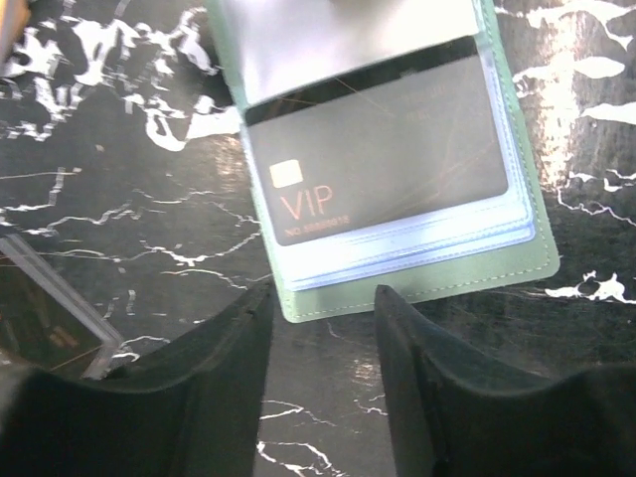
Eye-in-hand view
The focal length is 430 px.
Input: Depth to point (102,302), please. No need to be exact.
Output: Around 9 inches
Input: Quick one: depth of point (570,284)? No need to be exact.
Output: Around 6 inches
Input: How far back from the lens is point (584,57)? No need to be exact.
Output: Around 6 inches
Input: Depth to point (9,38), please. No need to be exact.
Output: Around 8 inches
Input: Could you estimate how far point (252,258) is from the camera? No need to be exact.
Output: Around 8 inches
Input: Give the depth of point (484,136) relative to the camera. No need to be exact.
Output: Around 6 inches
